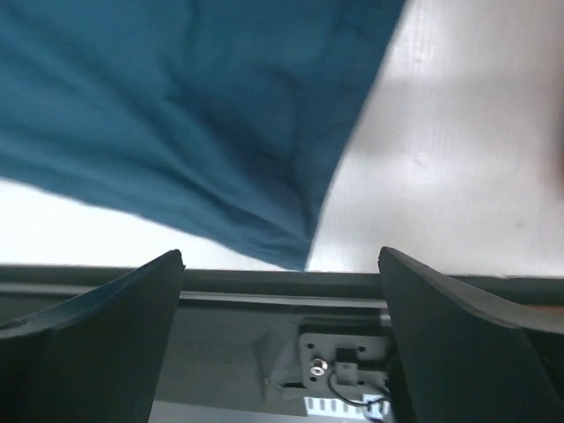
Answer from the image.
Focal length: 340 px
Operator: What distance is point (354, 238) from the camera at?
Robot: 0.234 meters or so.
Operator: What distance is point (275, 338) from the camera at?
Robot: 0.284 meters or so.
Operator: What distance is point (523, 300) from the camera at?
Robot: 0.237 meters or so.
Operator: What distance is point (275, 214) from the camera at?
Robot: 0.227 meters or so.
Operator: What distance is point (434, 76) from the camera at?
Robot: 0.180 meters or so.
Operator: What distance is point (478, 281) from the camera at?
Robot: 0.234 meters or so.
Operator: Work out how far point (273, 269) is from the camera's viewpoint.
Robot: About 0.255 meters from the camera.
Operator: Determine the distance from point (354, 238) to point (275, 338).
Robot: My estimate is 0.114 meters.
